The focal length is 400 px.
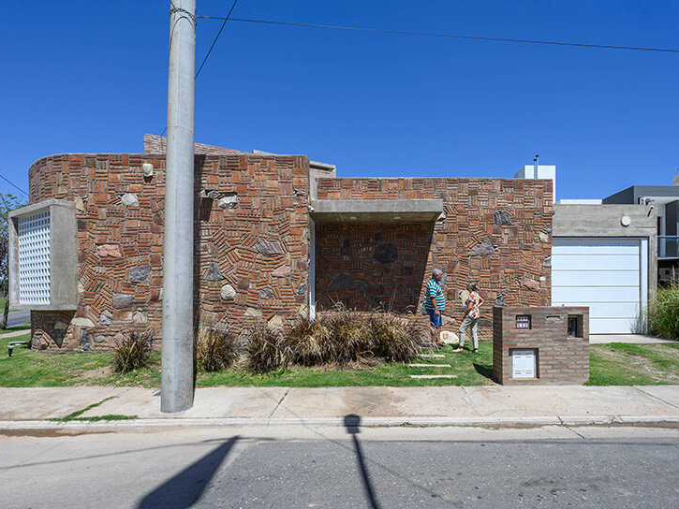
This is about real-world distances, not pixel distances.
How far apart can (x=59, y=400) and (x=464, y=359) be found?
7468 mm

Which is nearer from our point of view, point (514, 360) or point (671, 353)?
point (514, 360)

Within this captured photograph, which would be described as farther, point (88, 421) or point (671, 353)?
point (671, 353)

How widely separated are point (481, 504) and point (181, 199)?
511 centimetres

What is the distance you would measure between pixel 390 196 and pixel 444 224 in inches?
64.2

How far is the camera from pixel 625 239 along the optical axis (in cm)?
1210

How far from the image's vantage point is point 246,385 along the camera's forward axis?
6.96 metres

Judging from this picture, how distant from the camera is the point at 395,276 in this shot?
35.0ft

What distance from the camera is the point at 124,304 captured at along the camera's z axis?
9292 mm

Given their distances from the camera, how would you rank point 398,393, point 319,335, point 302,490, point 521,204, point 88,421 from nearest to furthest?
point 302,490 → point 88,421 → point 398,393 → point 319,335 → point 521,204

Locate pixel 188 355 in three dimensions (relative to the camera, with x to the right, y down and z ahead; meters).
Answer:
(-2.22, 1.48, 5.85)

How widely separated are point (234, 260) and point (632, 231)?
11432 millimetres

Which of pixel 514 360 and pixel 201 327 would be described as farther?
pixel 201 327

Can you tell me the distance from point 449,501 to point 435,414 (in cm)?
225

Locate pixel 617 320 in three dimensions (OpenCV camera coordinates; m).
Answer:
(8.23, 1.95, 12.01)

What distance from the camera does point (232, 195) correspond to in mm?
9366

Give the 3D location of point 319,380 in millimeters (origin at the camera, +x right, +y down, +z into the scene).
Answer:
(-349, 2236, 7100)

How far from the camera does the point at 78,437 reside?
5.09 m

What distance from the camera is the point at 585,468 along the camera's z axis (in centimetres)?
402

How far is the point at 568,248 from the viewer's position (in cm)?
1198

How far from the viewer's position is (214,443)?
4.75m

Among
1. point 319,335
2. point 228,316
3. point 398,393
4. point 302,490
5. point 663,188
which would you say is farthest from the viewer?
point 663,188

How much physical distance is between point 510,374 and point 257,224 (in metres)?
6.07
